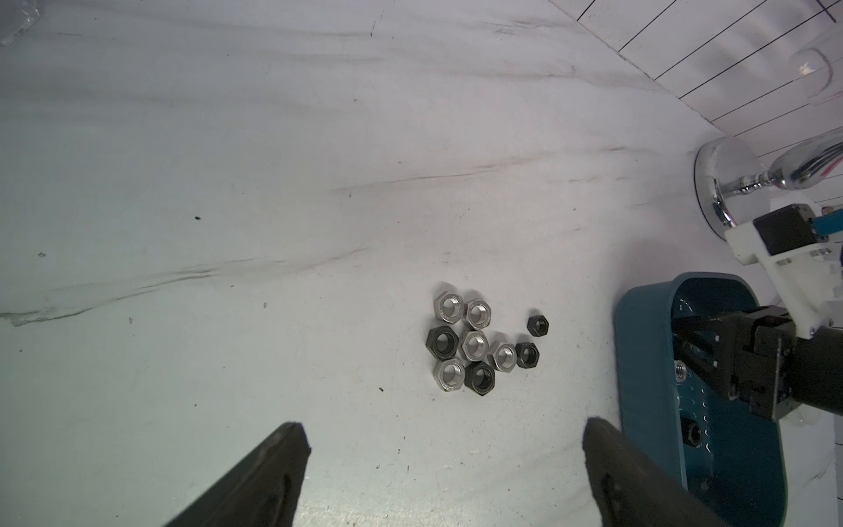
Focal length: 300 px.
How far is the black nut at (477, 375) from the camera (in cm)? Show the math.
Physical span ≈ 2.9 cm
Endpoints: (466, 368), (494, 386)
Span in the image = √((494 − 466)² + (386 − 368)²) = 33 px
Depth = focal length × physical span / span in the image = 300 × 2.9 / 33 = 26.4 cm
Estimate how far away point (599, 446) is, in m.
0.088
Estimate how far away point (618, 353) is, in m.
0.317
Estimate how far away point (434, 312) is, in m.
0.251
